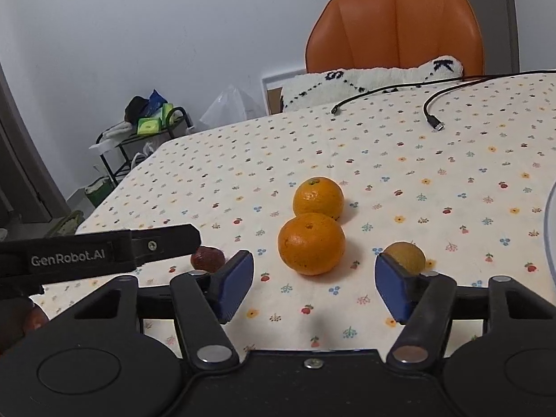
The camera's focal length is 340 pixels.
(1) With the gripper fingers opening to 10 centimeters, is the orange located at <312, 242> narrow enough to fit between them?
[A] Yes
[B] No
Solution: A
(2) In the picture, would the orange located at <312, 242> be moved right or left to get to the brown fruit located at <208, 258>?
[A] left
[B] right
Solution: A
